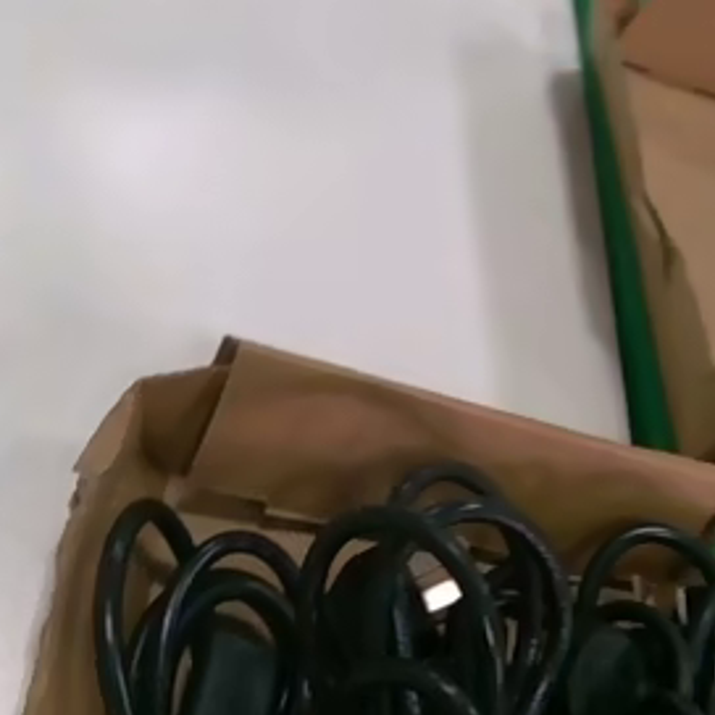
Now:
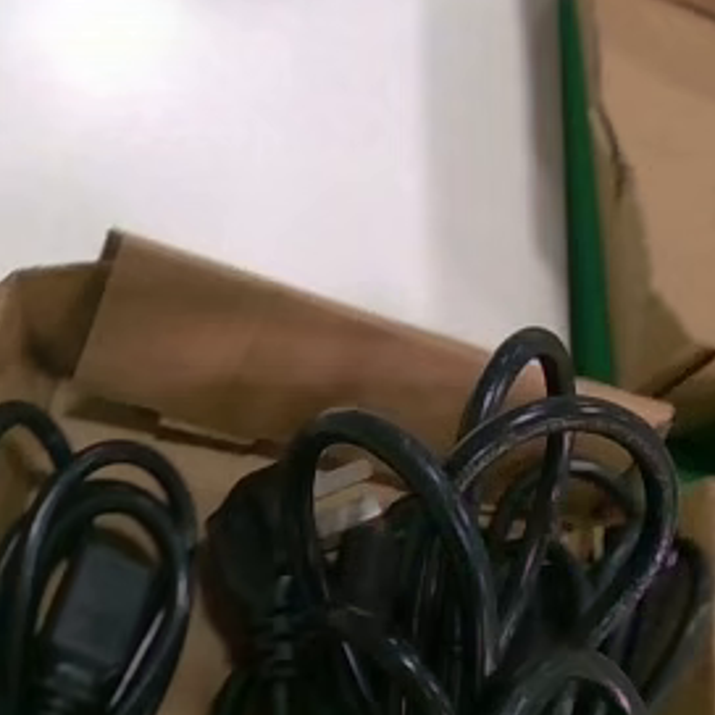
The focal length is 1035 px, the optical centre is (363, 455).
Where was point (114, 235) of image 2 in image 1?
[229, 342]
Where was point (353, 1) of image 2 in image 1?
[401, 108]
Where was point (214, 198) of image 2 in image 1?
[292, 299]
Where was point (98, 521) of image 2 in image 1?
[219, 609]
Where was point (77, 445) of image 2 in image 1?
[198, 538]
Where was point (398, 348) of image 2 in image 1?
[489, 432]
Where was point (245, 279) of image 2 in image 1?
[350, 377]
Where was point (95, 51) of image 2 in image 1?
[174, 169]
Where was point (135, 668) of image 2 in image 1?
out of view
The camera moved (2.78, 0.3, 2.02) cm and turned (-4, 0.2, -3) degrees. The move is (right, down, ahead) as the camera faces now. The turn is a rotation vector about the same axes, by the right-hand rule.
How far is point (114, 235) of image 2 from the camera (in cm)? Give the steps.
Same point in image 1: (229, 342)
Lens distortion: small
Without the rotation = (229, 342) rotated by (4, -0.2, 3) degrees = (232, 261)
Shift in x = 232 - 114 = 118 px
Pixels from centre = 232 - 363 = -131 px
Depth = (focal length * move right - pixels from centre * move ahead) / shift = (1035 * 2.78 - (-131) * 2.02) / 118 = (2877.3 - (-264.62)) / 118 = 3141.92 / 118 = 26.6 cm
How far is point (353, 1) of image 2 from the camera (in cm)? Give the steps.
Same point in image 1: (401, 108)
Lens distortion: small
Without the rotation = (401, 108) rotated by (4, -0.2, 3) degrees = (419, 28)
Shift in x = 419 - 353 = 66 px
Pixels from centre = 419 - 363 = 56 px
Depth = (focal length * move right - pixels from centre * move ahead) / shift = (1035 * 2.78 - 56 * 2.02) / 66 = (2877.3 - 113.12) / 66 = 2764.18 / 66 = 41.9 cm
